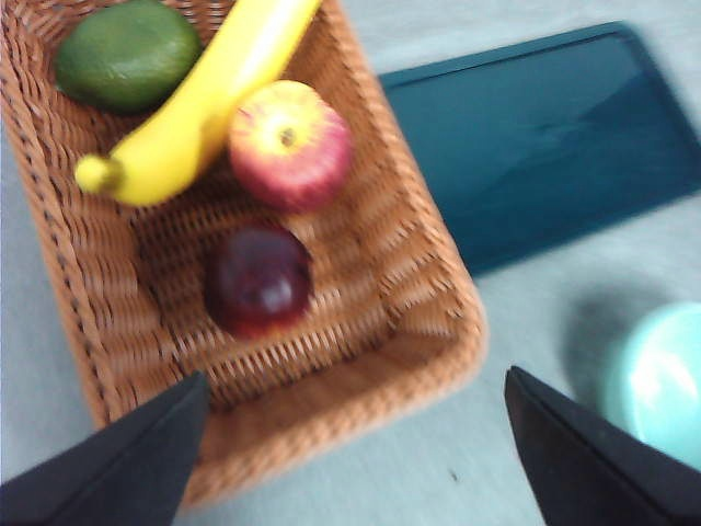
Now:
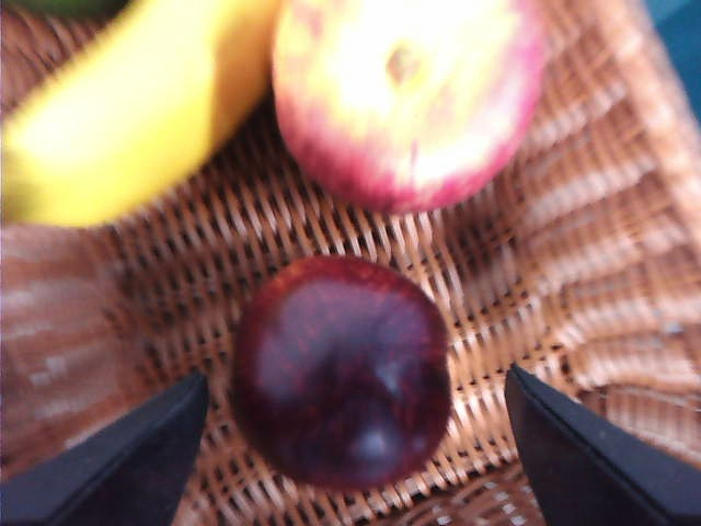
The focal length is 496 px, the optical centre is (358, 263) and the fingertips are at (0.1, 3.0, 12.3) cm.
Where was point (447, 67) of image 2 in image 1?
[305, 140]
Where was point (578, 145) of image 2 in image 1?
[377, 184]
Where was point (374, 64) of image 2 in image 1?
[274, 136]
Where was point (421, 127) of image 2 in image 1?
[295, 163]
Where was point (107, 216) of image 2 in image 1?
[146, 202]
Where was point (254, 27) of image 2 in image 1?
[220, 121]
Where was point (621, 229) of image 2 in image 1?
[397, 223]
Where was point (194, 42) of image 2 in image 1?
[191, 125]
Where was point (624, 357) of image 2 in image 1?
[409, 292]
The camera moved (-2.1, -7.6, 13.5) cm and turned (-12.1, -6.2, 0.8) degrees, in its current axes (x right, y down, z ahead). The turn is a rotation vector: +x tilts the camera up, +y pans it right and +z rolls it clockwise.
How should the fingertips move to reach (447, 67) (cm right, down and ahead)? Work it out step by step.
Match in image 1: (305, 140)
Lens distortion: small
Corrected for the turn = (305, 140) rotated by (12.1, 6.2, -0.8) degrees = (354, 22)
Shift in x = 354 - 447 = -93 px
Pixels from centre = 354 - 358 = -4 px
Depth = (focal length * move right - pixels from centre * move ahead) / shift = (496 * (-2.1) - (-4) * 13.5) / (-93) = (-1041.6 - (-54)) / (-93) = -987.6 / (-93) = 10.6 cm
Right of the camera = (x - centre x) * depth / focal length = (447 - 358) * 10.6 / 496 = 1.9 cm
Down from the camera = (y - centre y) * depth / focal length = (67 - 263) * 10.6 / 496 = -4.2 cm
Offset = (right, down, depth) - fingertips = (1.9, -4.2, 10.6) - (0.1, 3.0, 12.3) = (1.8, -7.2, -1.7) cm
Between the fingers? no
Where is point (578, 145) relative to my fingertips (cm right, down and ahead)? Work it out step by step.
Match in image 1: (377, 184)
Lens distortion: small
Corrected for the turn = (377, 184) rotated by (12.1, 6.2, -0.8) degrees = (432, 69)
Shift in x = 432 - 578 = -146 px
Pixels from centre = 432 - 358 = 74 px
Depth = (focal length * move right - pixels from centre * move ahead) / shift = (496 * (-2.1) - 74 * 13.5) / (-146) = (-1041.6 - 999) / (-146) = -2040.6 / (-146) = 14.0 cm
Right of the camera = (x - centre x) * depth / focal length = (578 - 358) * 14.0 / 496 = 6.2 cm
Down from the camera = (y - centre y) * depth / focal length = (145 - 263) * 14.0 / 496 = -3.3 cm
Offset = (right, down, depth) - fingertips = (6.2, -3.3, 14.0) - (0.1, 3.0, 12.3) = (6.1, -6.3, 1.7) cm
Between the fingers? no
